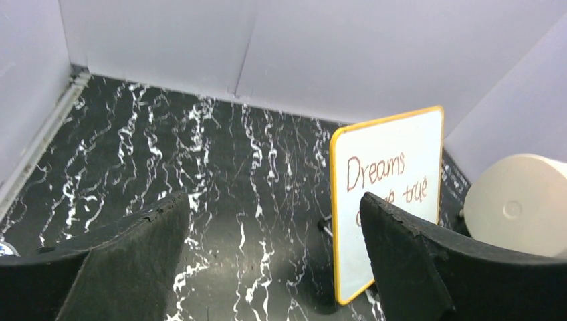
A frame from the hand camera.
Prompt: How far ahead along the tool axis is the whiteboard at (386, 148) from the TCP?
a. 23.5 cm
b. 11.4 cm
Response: a.

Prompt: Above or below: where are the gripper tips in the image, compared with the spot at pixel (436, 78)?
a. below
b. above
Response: a.

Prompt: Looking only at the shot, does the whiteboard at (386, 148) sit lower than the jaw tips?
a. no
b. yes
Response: a.

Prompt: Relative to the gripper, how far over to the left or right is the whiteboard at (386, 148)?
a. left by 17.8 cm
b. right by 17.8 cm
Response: b.

